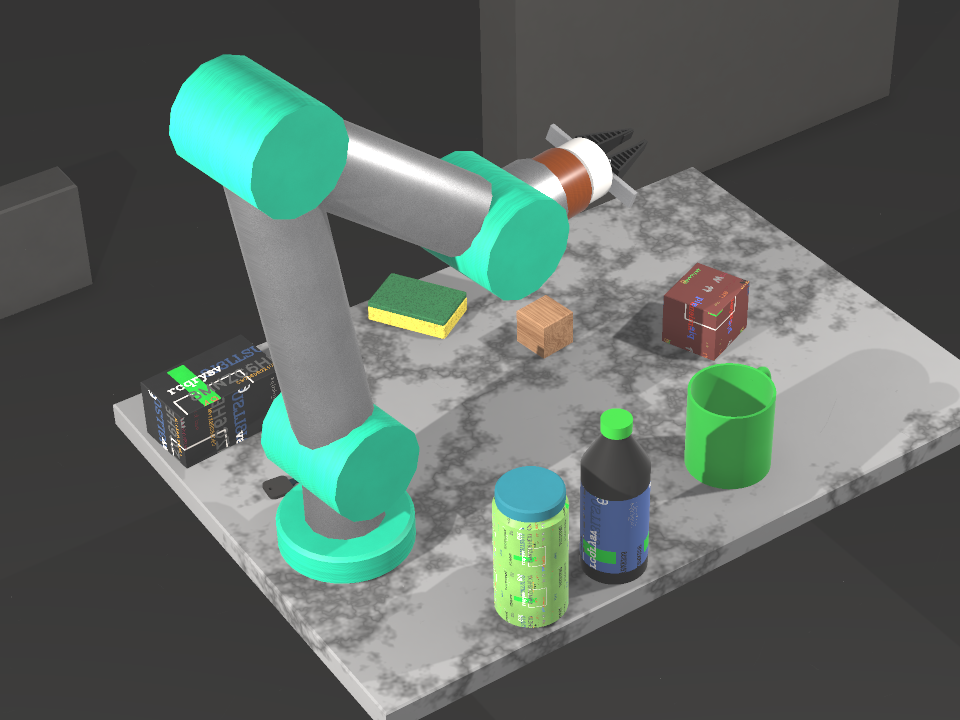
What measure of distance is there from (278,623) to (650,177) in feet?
4.178

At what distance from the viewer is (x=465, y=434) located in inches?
94.04

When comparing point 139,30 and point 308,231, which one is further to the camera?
point 139,30

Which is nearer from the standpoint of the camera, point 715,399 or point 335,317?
point 335,317

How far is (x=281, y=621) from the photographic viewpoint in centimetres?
342.8

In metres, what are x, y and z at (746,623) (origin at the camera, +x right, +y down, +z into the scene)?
(0.395, 0.390, 3.404)

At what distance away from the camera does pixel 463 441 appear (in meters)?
2.380

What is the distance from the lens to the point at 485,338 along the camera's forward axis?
8.254 feet

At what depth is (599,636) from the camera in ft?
11.121

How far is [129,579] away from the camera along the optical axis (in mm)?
3505

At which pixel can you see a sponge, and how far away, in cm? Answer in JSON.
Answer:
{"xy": [417, 305], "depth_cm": 252.4}

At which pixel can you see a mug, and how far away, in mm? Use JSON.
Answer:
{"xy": [730, 425], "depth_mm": 2261}

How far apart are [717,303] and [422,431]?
346 millimetres

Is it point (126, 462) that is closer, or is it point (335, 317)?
point (335, 317)

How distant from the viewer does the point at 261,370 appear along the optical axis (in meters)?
2.369

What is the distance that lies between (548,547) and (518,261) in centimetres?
26.3

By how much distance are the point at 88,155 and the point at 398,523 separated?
7.786 feet

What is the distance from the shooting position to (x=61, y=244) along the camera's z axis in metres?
4.017

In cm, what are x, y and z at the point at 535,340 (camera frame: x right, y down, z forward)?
(6.0, -2.1, 248.1)
